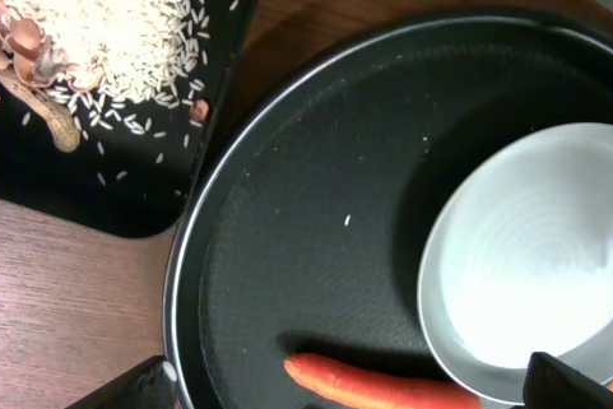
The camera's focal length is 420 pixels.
Sideways distance, fingertips to the white plate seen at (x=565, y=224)? Use centimetres. 13.7 cm right
Estimate the left/right move needed to align the gripper with the shallow black tray seen at (x=4, y=161). Use centimetres. 17.5 cm left
To point my fingers straight at the shallow black tray seen at (x=4, y=161), up or down in my image? Up
If the end effector travels 30 cm straight along where it's pointed, does it stop short of the shallow black tray seen at (x=4, y=161)? Answer yes or no. No
